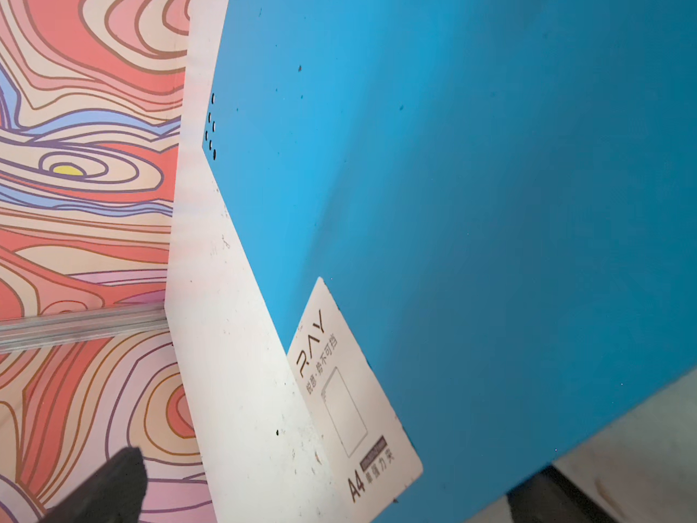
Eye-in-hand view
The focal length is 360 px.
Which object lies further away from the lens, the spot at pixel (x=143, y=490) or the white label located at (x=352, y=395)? white label located at (x=352, y=395)
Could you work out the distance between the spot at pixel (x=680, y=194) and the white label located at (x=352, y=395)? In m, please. 0.116
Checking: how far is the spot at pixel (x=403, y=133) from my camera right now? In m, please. 0.122
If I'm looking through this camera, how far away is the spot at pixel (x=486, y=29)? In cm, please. 9.7
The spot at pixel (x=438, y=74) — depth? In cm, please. 10.9
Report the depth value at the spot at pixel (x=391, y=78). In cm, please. 12.6
